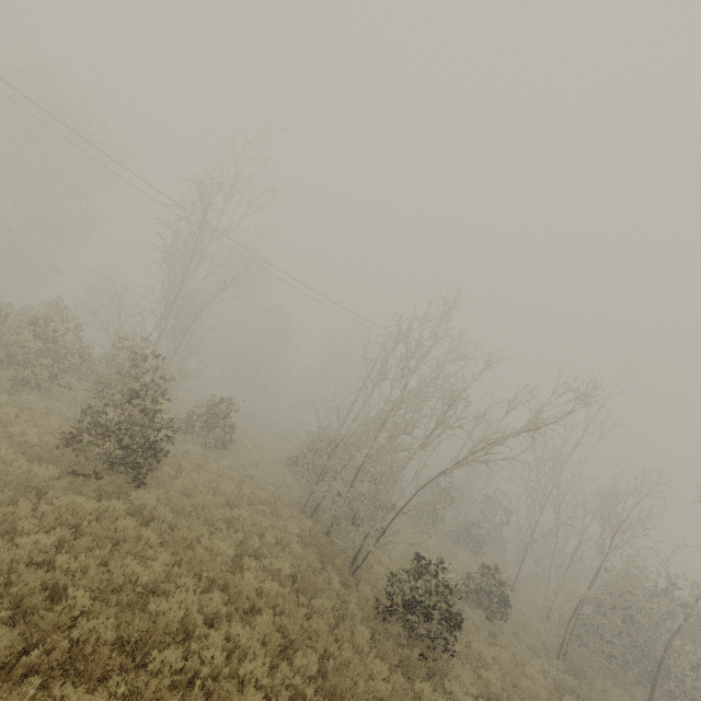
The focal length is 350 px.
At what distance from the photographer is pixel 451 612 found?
10.1 meters

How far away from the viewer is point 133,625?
6301 millimetres

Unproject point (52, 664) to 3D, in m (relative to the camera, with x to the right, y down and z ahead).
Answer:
(-4.28, 4.50, 5.03)

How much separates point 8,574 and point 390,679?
8560 mm

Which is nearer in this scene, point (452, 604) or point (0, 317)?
point (452, 604)

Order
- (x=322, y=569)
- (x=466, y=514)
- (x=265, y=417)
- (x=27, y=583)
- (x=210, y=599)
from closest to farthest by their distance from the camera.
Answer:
(x=27, y=583), (x=210, y=599), (x=322, y=569), (x=466, y=514), (x=265, y=417)

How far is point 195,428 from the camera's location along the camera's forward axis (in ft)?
59.8

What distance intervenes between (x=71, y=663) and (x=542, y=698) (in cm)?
1281

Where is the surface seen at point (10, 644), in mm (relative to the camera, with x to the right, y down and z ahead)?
(-4715, 4077, 4859)

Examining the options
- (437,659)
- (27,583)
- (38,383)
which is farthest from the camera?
(38,383)

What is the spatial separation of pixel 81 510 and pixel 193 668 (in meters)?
4.76

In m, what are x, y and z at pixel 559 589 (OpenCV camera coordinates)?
(11.52, 13.22, 19.36)

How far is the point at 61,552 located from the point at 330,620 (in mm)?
6554

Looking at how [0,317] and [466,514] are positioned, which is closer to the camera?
[0,317]

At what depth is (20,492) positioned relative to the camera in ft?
25.6

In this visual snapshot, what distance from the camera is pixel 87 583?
6.43 meters

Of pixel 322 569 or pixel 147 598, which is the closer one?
pixel 147 598

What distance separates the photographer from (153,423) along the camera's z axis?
1148cm

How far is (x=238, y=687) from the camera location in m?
6.46

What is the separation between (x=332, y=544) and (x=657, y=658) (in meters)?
17.3

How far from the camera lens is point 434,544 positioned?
70.0 ft

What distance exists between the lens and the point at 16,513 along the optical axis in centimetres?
721
